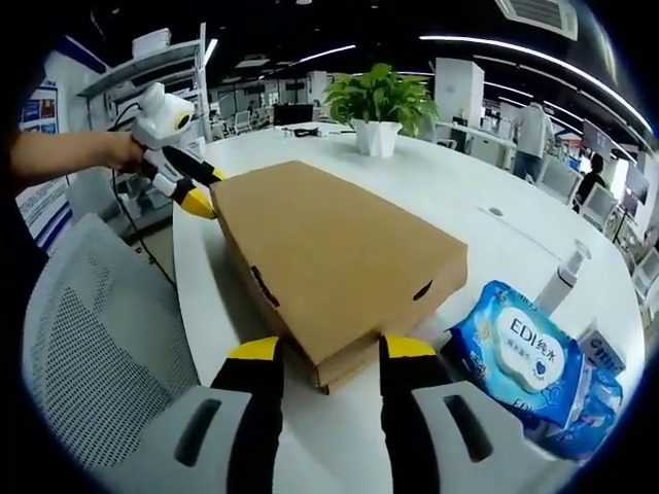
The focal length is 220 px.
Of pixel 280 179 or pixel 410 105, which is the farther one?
pixel 410 105

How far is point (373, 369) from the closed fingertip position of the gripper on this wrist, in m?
0.075

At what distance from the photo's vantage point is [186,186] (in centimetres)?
21.5

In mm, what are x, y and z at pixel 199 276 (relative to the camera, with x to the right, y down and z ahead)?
(-184, 46, 263)

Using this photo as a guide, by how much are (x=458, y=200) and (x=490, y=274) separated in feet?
0.807

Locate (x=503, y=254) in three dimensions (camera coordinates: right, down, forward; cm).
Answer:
(29.3, 1.9, 28.3)

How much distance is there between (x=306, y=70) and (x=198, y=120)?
561.7cm

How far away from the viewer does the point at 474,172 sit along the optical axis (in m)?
0.625

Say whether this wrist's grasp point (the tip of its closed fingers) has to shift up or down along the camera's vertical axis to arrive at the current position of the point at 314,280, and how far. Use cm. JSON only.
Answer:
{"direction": "up", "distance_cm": 3.3}

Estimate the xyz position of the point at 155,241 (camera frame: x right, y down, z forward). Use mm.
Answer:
(-1697, -21, 1612)

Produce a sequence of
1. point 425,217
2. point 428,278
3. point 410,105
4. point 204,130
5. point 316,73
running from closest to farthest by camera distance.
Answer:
point 428,278 → point 425,217 → point 410,105 → point 204,130 → point 316,73

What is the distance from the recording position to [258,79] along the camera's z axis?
5.164 m

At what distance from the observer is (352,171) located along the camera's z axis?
57.0 centimetres

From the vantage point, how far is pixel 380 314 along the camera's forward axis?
109 mm

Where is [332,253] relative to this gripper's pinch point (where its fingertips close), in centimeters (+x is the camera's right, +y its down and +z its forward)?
(-1.0, -4.8, 1.9)

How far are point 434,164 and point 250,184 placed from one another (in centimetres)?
64.9

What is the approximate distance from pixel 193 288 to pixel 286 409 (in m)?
0.197

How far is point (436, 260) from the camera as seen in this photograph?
0.453 ft

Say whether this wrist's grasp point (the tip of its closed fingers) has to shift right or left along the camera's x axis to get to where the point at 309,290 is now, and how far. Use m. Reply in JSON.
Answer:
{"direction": "left", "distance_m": 0.023}

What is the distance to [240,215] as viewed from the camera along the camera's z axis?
19.3 cm

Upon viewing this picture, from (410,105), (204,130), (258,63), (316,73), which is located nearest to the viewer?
(410,105)

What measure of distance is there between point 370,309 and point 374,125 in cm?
65.6

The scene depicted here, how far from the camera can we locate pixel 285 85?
5.560m

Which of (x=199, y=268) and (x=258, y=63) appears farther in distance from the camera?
(x=258, y=63)

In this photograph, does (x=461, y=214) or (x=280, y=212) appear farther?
(x=461, y=214)

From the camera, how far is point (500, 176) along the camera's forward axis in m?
0.632

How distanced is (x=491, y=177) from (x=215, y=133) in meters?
5.969
